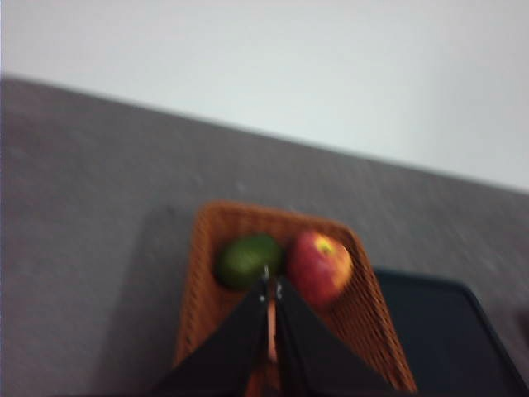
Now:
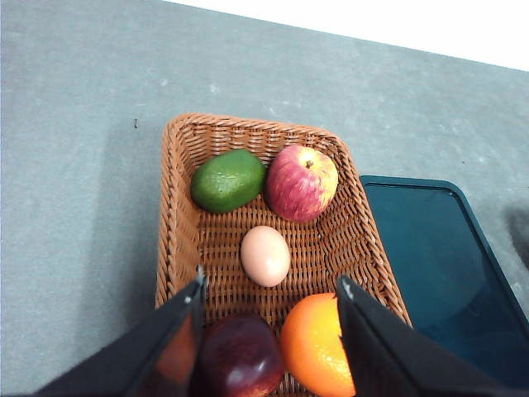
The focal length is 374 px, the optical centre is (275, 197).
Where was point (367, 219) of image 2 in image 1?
[380, 306]
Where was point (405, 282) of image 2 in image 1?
[421, 379]
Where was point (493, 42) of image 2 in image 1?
[493, 164]
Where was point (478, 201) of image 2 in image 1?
[489, 302]
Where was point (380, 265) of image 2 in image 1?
[394, 351]
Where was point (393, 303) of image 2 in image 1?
[409, 390]
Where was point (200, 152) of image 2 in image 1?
[227, 234]
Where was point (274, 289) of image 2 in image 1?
hidden
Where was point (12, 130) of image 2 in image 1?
[63, 207]
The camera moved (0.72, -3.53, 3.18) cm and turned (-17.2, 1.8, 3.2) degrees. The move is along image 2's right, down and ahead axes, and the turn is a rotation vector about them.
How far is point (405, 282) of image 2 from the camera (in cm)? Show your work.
Same point in image 1: (421, 379)
Lens distortion: small
Without the rotation = (421, 379) rotated by (17.2, -1.8, -3.2) degrees = (402, 246)
Parallax in y = 246 - 282 = -36 px
Pixels from centre = 246 - 197 = 49 px
Depth = (focal length · move down - pixels from centre · move ahead) / parallax = (374 · (-3.53) - 49 · 3.18) / (-36) = (-1320.22 - 155.82) / (-36) = -1476.04 / (-36) = 41.0 cm
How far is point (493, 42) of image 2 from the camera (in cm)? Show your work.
Same point in image 1: (493, 164)
Lens distortion: small
Without the rotation = (493, 164) rotated by (17.2, -1.8, -3.2) degrees = (489, 33)
Parallax in y = 33 - 42 = -9 px, too small to triangulate
Depth ≈ 77.1 cm
